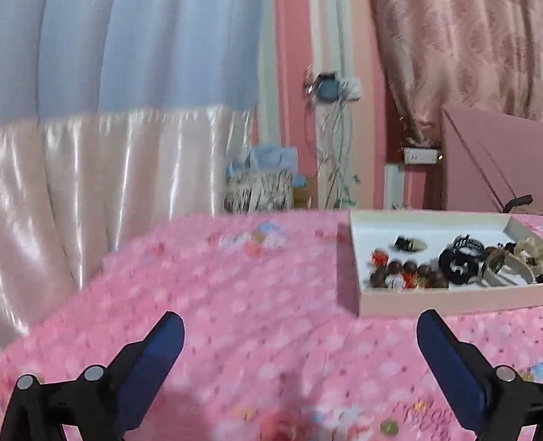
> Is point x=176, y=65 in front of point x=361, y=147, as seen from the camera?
Yes
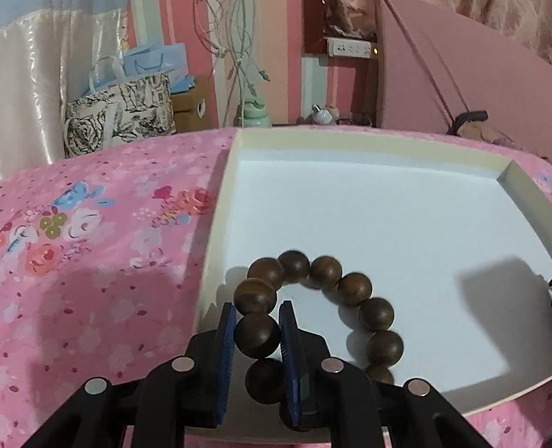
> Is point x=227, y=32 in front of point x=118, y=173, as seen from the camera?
No
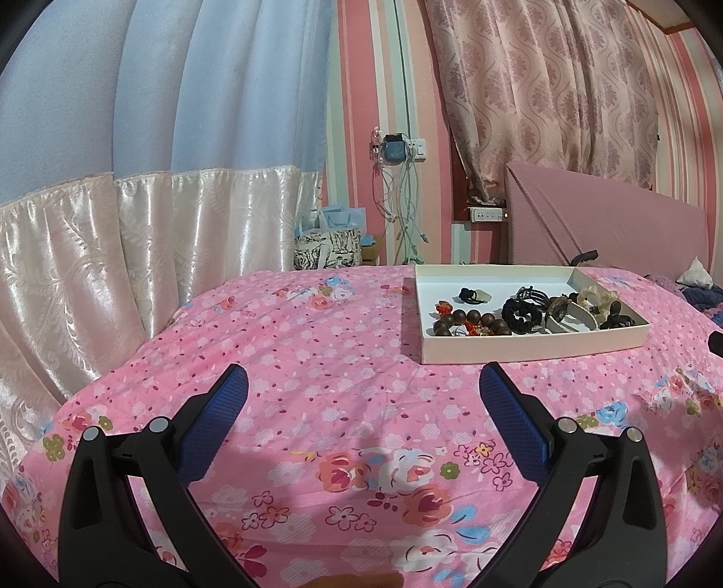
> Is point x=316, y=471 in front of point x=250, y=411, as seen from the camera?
Yes
